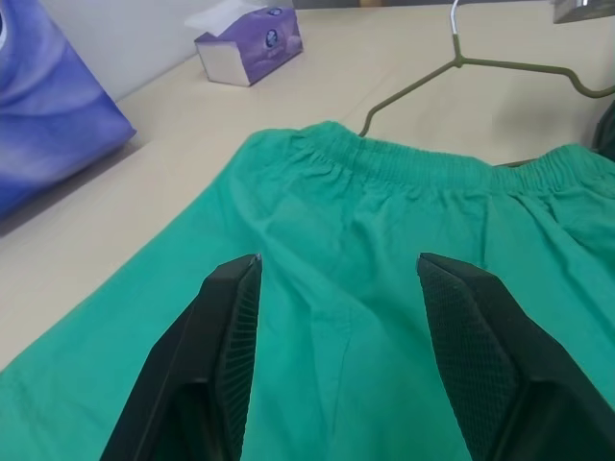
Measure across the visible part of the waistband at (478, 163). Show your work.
Actual span ≈ 19.2 cm
Edge pixels: (313, 148), (605, 175)
Span in pixels = √((605 − 313)² + (175 − 148)²) = 293 px
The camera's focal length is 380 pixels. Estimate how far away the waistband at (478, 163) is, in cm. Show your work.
Depth = focal length × actual span ÷ span in pixels = 380 × 19.2 ÷ 293 = 24.9 cm
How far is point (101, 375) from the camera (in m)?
0.21
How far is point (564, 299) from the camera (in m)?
0.18
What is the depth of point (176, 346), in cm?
6.7
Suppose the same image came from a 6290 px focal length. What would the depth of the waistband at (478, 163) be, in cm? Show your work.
Depth = focal length × actual span ÷ span in pixels = 6290 × 19.2 ÷ 293 = 412.2 cm
